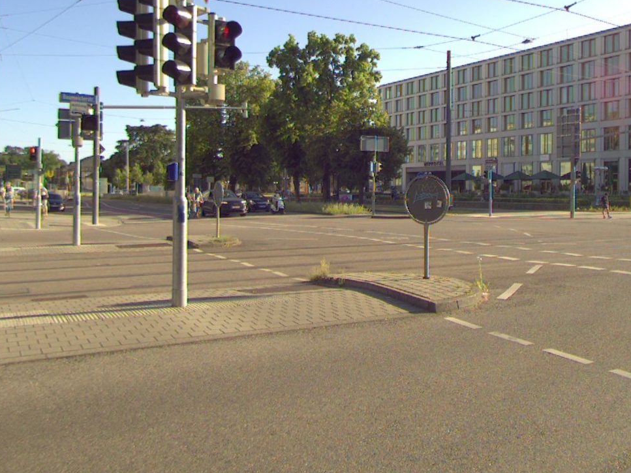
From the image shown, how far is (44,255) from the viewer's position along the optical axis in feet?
41.5

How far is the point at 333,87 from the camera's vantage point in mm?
61504

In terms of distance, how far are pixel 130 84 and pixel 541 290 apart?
565 centimetres

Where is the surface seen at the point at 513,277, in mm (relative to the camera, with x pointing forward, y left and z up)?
(9378, -2906, -577)

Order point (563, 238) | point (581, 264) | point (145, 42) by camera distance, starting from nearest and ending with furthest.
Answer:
point (145, 42) < point (581, 264) < point (563, 238)

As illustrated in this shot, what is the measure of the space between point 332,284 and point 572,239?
10.6 meters

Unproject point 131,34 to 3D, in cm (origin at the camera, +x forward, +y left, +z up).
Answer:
(707, 204, 216)

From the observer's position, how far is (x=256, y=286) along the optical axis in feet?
27.3

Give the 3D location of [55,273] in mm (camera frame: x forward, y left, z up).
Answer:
(10472, 4111, -535)

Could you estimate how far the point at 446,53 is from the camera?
4933 cm

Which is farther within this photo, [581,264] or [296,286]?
[581,264]

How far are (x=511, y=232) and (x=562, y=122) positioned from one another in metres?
28.5

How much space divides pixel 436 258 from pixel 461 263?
0.84 meters

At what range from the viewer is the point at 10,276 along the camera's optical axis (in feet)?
33.0

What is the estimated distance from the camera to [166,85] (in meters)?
7.26

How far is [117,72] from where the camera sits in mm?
7039

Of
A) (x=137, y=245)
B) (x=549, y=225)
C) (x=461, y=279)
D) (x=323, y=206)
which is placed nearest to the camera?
(x=461, y=279)

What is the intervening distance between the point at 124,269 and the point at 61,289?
2.14 metres

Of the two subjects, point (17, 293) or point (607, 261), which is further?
point (607, 261)

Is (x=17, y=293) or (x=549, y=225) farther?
(x=549, y=225)

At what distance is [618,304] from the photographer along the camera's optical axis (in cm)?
758

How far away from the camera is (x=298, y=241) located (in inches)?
628

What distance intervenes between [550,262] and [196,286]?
6.33m
